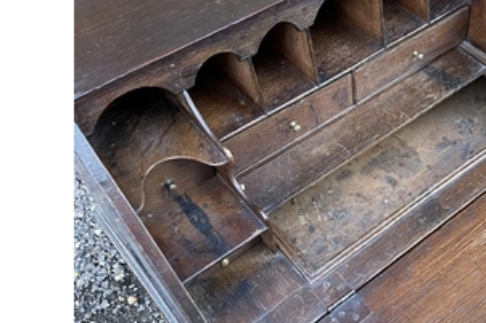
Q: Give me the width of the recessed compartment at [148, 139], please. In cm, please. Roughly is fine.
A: About 16 cm
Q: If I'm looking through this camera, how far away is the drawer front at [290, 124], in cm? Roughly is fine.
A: About 131 cm
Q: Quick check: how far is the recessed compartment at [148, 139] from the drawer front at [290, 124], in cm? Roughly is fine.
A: About 23 cm
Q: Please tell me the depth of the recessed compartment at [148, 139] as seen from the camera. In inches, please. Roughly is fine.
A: About 46 in
